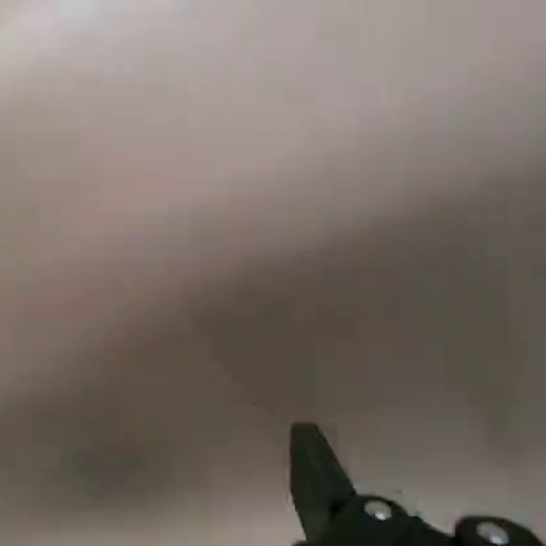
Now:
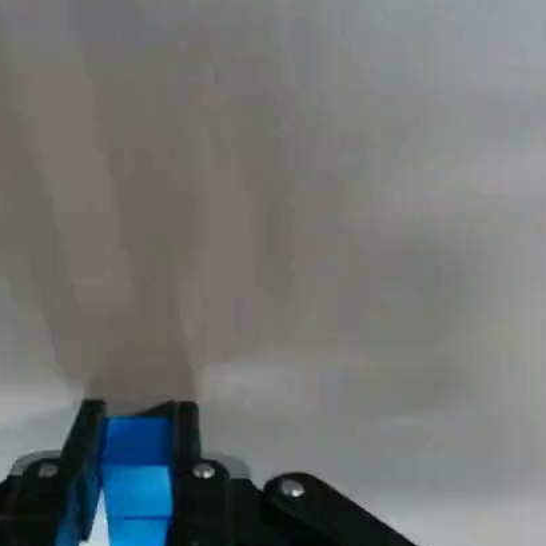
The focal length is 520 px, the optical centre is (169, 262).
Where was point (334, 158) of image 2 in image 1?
[452, 461]
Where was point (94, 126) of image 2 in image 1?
[349, 460]
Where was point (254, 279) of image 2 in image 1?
[430, 508]
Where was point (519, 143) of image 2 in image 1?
[537, 449]
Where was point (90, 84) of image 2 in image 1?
[346, 448]
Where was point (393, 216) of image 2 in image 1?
[487, 480]
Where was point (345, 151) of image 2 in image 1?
[456, 459]
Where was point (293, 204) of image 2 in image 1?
[439, 479]
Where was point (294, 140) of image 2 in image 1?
[433, 457]
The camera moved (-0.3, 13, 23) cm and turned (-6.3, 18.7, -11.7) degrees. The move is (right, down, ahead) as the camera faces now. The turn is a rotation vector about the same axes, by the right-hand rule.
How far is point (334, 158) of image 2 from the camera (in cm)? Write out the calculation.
Same point in image 1: (452, 461)
Lens distortion: small
Corrected for the turn = (452, 461) rotated by (6.3, -18.7, 11.7) degrees = (221, 412)
Parallax in y = 412 - 158 = 254 px
Pixels from centre = 412 - 262 = 150 px
Depth = (focal length · move down - pixels from centre · move ahead) / parallax = (520 · 13 - 150 · 23) / 254 = (6760 - 3450) / 254 = 3310 / 254 = 13.0 cm
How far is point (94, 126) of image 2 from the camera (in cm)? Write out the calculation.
Same point in image 1: (349, 460)
Lens distortion: small
Corrected for the turn = (349, 460) rotated by (6.3, -18.7, 11.7) degrees = (136, 403)
Parallax in y = 403 - 126 = 277 px
Pixels from centre = 403 - 262 = 141 px
Depth = (focal length · move down - pixels from centre · move ahead) / parallax = (520 · 13 - 141 · 23) / 277 = (6760 - 3243) / 277 = 3517 / 277 = 12.7 cm
